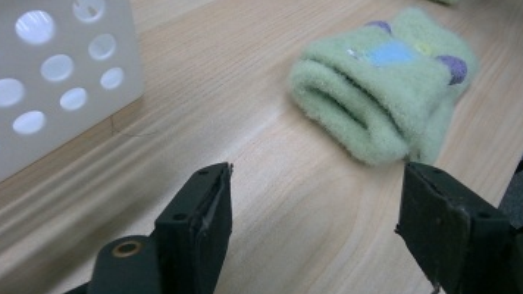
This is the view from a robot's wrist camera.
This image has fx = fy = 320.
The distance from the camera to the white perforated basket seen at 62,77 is 10 cm.
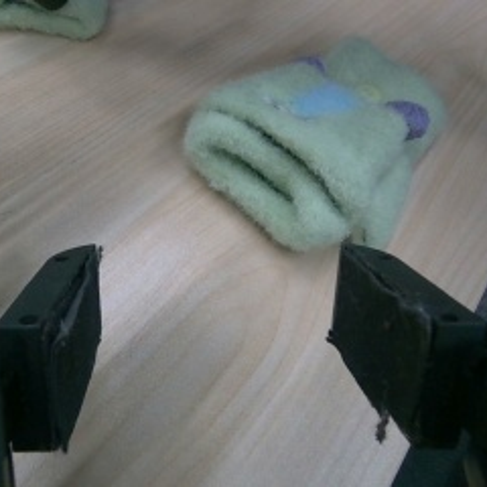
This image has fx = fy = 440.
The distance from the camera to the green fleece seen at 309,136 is 14 cm.
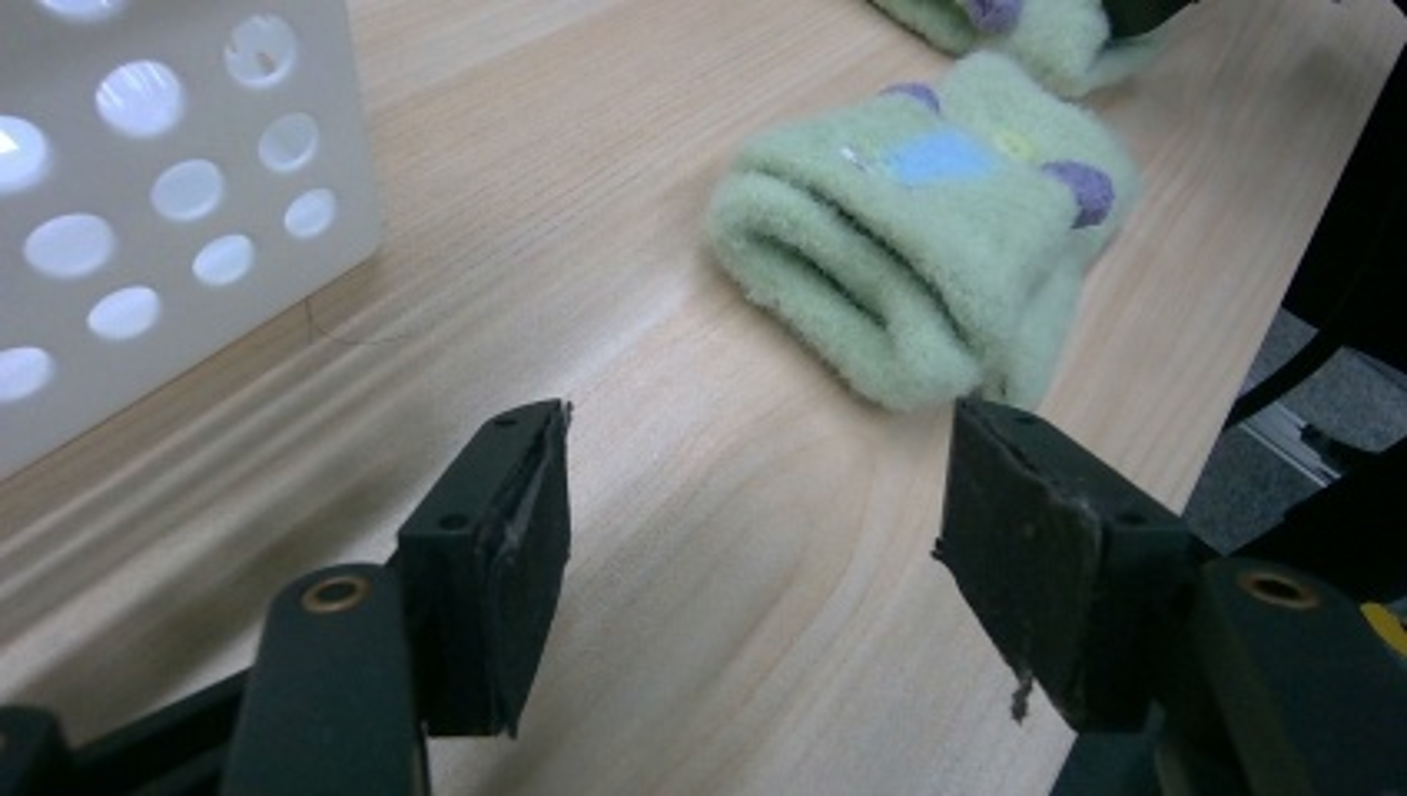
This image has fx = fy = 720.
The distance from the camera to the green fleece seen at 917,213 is 14 cm.
